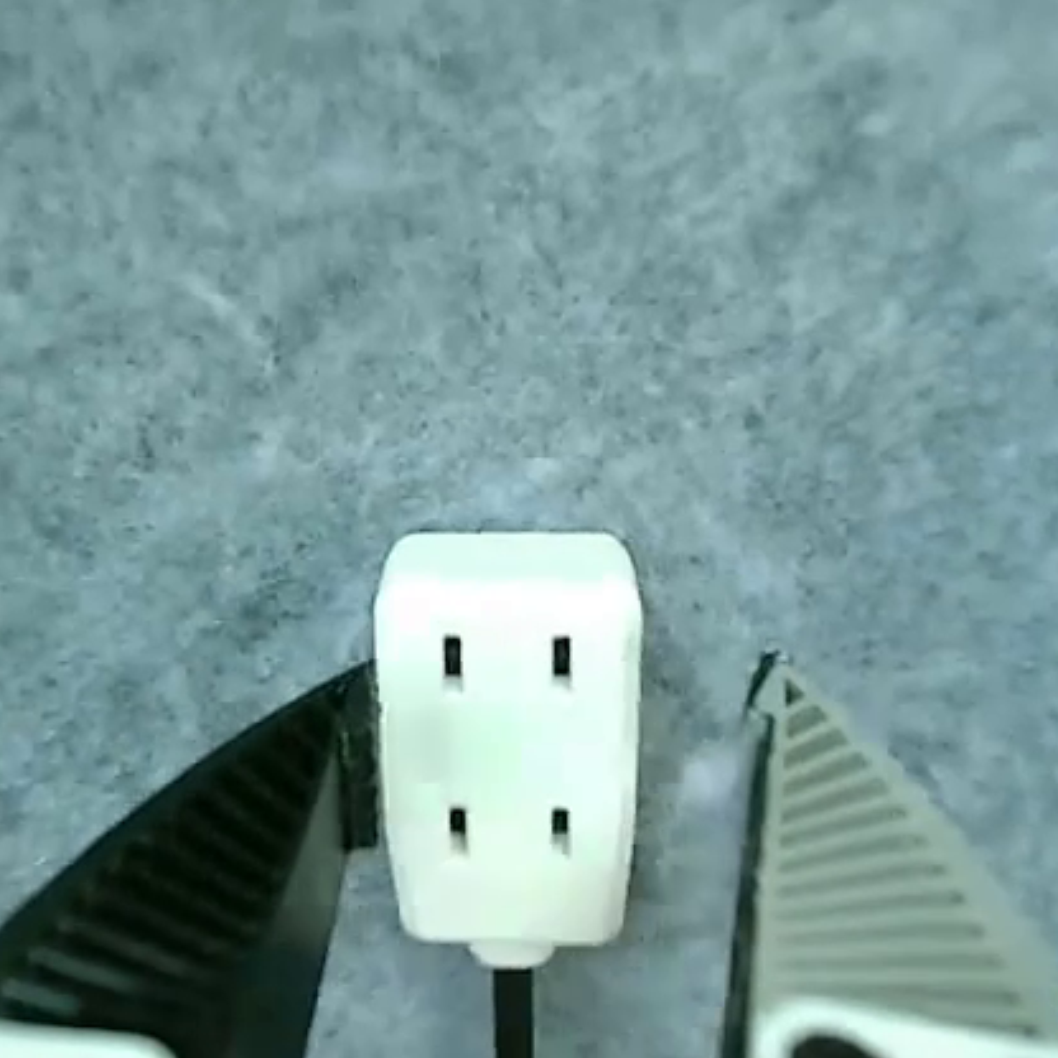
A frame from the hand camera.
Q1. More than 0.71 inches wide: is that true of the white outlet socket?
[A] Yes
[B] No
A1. [A]

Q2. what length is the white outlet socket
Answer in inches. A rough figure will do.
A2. 2 inches

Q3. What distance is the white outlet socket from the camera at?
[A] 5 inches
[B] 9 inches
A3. [A]

